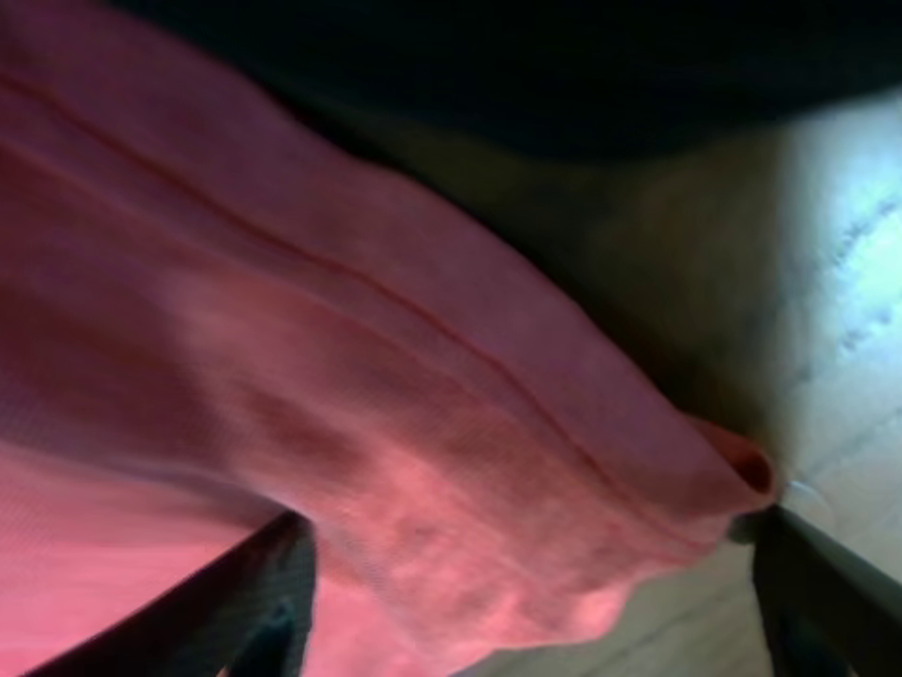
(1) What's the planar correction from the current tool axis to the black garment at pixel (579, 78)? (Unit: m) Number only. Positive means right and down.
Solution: (+0.005, -0.069)
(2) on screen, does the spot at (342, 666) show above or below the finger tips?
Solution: below
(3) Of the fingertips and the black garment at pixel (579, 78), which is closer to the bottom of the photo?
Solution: the fingertips
